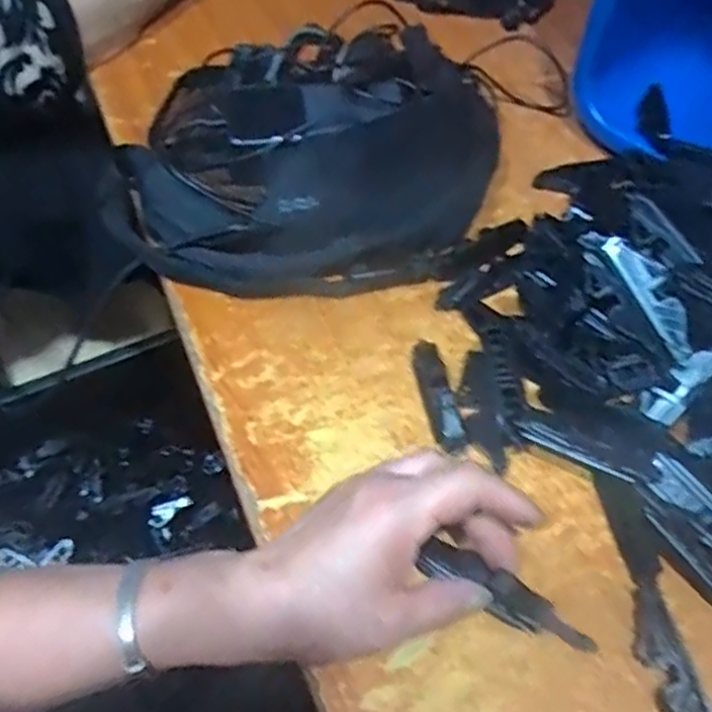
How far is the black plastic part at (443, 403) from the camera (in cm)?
42.4
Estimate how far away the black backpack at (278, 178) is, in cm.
51.4
